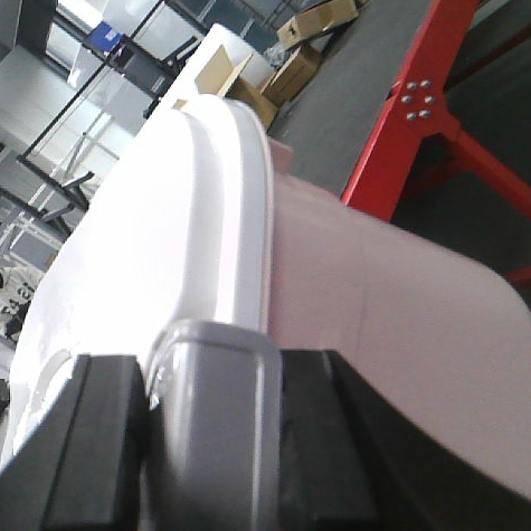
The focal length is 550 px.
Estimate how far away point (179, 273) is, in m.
0.12
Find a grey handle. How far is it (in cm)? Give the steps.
Position in the image: (211, 373)
Edges: (150, 425), (278, 428)
Apparent span = √((278 − 150)² + (428 − 425)²) = 128 px
Real span ≈ 2.2 cm
Distance from the camera = focal length × real span ÷ apparent span = 550 × 2.2 ÷ 128 = 9.5 cm
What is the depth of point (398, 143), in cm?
104.8
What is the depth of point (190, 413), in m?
0.09
